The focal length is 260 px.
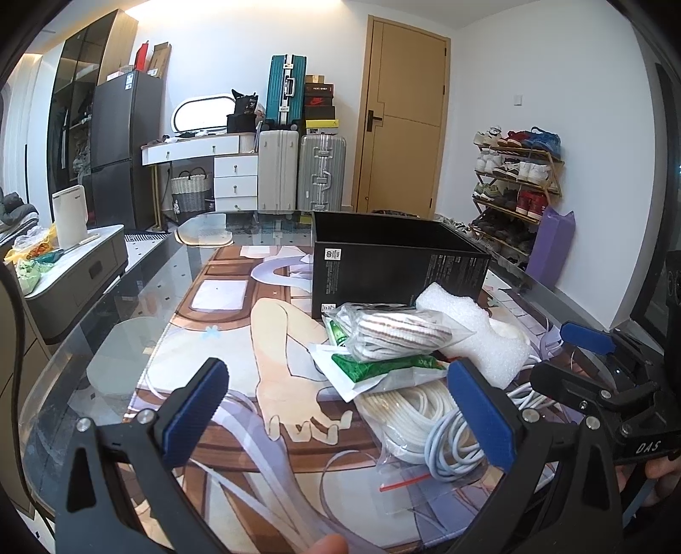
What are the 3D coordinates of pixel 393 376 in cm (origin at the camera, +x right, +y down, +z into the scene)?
(3.1, 5.2, 13.7)

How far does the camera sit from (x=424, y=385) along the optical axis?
0.15 metres

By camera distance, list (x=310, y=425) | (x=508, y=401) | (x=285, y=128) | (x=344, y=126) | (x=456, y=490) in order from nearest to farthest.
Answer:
(x=508, y=401) → (x=456, y=490) → (x=310, y=425) → (x=285, y=128) → (x=344, y=126)

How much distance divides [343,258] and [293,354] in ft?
0.28

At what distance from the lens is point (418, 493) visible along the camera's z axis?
0.327 feet

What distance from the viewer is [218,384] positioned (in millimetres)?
92

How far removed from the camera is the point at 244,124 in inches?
62.74

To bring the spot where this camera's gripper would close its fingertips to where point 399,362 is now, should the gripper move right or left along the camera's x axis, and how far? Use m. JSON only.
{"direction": "right", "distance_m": 0.034}

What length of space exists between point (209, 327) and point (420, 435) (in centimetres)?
18.7

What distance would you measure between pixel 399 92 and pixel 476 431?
2699mm

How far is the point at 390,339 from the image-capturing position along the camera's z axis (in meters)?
0.13

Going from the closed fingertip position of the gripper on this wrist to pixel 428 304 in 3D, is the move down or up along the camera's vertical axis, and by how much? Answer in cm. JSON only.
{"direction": "up", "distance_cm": 2.0}

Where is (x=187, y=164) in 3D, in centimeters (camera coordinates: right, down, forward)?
(-133.8, -104.9, 186.1)

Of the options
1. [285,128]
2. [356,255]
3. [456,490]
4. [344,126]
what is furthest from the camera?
[344,126]

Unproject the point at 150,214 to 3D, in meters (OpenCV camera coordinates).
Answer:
(-1.653, -0.603, 1.805)

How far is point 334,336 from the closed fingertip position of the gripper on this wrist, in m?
0.07

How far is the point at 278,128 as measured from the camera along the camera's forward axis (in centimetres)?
164.7

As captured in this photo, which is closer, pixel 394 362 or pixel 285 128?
pixel 394 362

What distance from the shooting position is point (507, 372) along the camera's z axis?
134 mm

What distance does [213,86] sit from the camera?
1.60m

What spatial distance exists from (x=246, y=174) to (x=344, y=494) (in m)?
2.00

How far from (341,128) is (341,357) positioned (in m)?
2.42

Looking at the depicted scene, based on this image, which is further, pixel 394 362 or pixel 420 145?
pixel 420 145

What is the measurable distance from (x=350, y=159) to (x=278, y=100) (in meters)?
0.91

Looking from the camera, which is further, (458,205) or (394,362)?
(458,205)

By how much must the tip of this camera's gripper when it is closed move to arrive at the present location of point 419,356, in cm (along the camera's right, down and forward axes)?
(4.6, 0.7, 1.1)

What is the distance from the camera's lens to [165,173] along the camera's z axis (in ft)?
5.84
